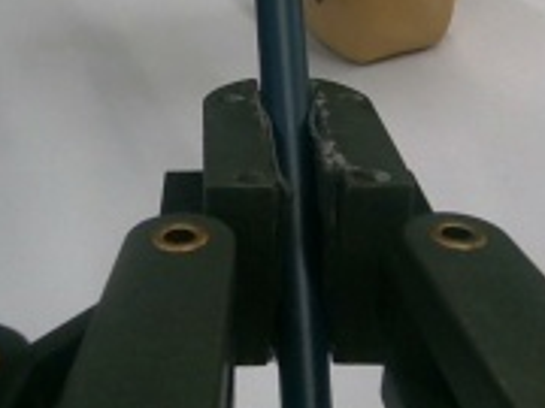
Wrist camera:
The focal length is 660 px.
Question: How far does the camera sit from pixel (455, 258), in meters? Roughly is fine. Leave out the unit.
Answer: 0.07

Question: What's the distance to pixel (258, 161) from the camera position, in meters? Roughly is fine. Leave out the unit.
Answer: 0.09

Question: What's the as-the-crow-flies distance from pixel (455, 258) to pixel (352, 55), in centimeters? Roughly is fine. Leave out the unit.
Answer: 24

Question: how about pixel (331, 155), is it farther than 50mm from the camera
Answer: yes

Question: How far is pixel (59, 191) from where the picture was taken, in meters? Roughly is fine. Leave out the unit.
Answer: 0.24

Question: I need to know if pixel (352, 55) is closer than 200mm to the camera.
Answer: no

